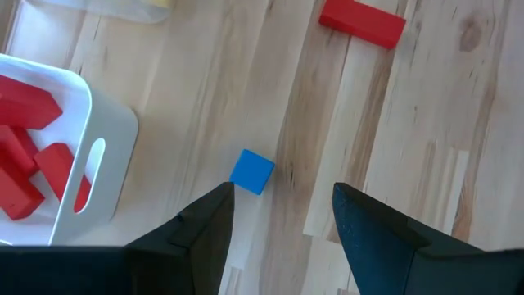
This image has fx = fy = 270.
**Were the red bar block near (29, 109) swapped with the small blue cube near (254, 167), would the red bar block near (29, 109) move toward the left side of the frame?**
no

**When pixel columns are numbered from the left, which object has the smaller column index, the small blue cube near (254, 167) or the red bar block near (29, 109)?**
the red bar block

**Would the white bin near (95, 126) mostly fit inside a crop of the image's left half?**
yes

